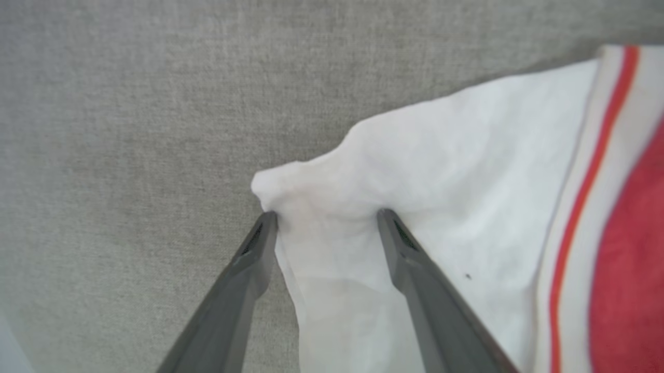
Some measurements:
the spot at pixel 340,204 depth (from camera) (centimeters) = 9.8
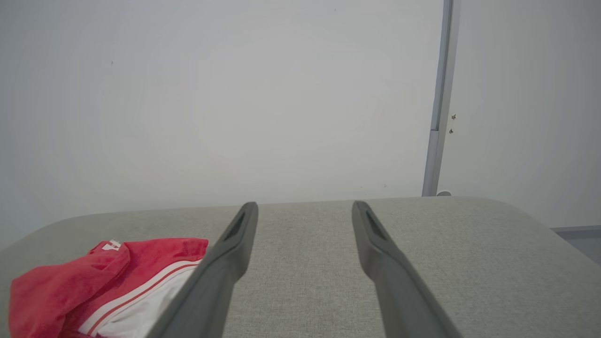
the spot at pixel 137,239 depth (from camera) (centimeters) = 41.1
